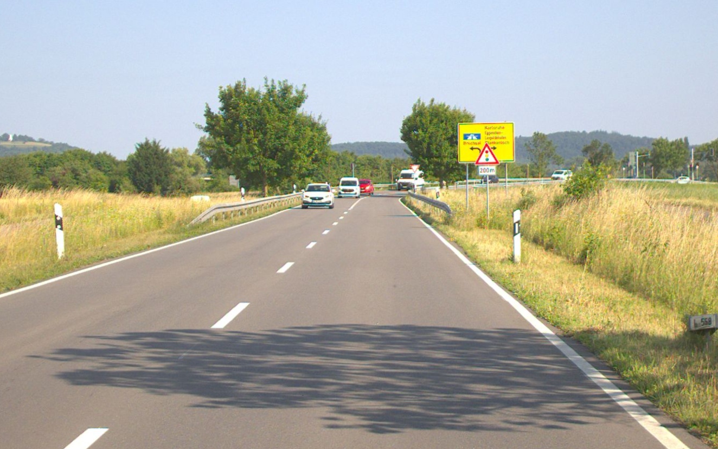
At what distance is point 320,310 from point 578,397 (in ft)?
29.6

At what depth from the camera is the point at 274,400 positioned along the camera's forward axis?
1311 centimetres

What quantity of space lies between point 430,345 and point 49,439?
690 centimetres

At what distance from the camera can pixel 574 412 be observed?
1250cm

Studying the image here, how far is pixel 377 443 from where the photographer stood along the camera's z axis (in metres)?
10.9

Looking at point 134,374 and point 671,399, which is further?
point 134,374

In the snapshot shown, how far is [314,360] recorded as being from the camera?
1597 cm

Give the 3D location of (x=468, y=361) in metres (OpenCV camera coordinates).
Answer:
(0.93, 1.17, 15.86)

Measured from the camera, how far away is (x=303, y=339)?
59.2 ft

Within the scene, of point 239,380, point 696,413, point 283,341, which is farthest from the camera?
point 283,341

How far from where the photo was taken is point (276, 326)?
19614 millimetres

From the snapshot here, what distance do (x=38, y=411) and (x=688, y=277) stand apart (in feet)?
49.3

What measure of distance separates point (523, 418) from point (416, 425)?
2.76 feet

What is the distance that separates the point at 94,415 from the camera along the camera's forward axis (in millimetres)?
12446

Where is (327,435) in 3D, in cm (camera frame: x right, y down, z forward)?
(-20, 128, 1140)

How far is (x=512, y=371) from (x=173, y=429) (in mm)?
4344

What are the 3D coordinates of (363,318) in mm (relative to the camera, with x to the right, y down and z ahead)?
(52, 1035, 20560)

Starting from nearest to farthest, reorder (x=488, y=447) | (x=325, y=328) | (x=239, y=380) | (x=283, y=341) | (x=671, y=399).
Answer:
(x=488, y=447), (x=671, y=399), (x=239, y=380), (x=283, y=341), (x=325, y=328)

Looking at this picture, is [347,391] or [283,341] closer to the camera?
[347,391]

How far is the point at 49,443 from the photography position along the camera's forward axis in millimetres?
10849

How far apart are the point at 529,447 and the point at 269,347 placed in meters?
6.62

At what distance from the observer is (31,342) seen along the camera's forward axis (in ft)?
57.9

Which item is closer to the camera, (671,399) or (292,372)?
(671,399)
